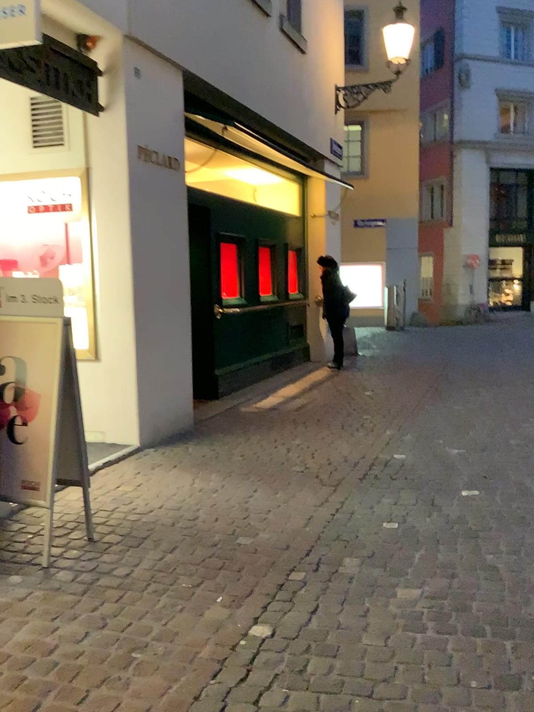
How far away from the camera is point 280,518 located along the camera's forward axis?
3924 millimetres

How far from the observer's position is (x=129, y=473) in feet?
15.3

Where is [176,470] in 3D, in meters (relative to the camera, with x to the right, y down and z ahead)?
(-0.60, 0.76, 4.77)

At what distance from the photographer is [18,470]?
3433 mm

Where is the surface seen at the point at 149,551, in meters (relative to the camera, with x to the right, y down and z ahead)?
(-0.57, 0.94, 3.45)

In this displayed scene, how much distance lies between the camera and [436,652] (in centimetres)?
245

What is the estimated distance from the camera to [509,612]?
269 cm

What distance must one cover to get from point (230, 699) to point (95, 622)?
0.73m

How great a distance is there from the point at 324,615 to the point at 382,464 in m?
2.16

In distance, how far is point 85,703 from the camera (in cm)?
227

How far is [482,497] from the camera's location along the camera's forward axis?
4055 millimetres

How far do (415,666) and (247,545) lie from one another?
1.30m

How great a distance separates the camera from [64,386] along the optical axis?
11.5ft

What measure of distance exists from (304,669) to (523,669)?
704mm

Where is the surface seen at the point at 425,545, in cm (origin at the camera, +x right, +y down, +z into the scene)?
(75, 90, 342)

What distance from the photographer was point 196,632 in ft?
8.85
